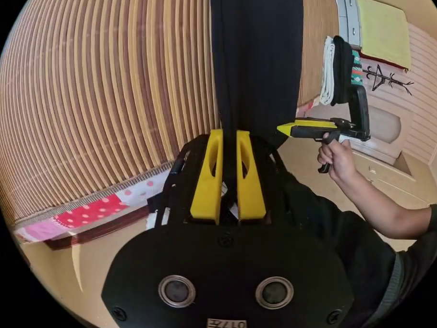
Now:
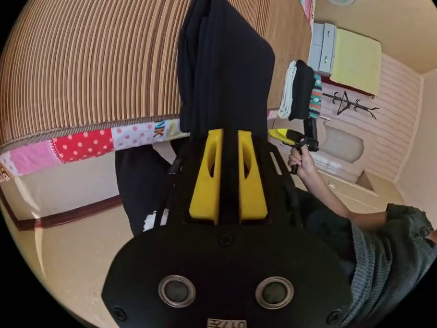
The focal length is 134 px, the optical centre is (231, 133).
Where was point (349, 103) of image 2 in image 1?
[383, 78]
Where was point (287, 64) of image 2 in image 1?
[324, 42]
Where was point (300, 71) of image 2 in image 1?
[340, 49]
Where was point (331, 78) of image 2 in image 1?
[362, 51]
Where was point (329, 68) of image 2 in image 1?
[359, 40]
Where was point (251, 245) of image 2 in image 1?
on the gripper
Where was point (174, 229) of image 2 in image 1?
on the gripper
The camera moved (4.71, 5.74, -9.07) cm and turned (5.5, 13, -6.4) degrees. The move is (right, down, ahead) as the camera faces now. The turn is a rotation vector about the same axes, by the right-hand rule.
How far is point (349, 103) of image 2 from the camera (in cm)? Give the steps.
Match in image 1: (383, 78)
Lens distortion: too large to triangulate
Depth by eye ≈ 174.9 cm
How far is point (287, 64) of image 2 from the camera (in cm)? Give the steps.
Match in image 1: (324, 42)
Lens distortion: too large to triangulate
Depth by eye ≈ 71.5 cm
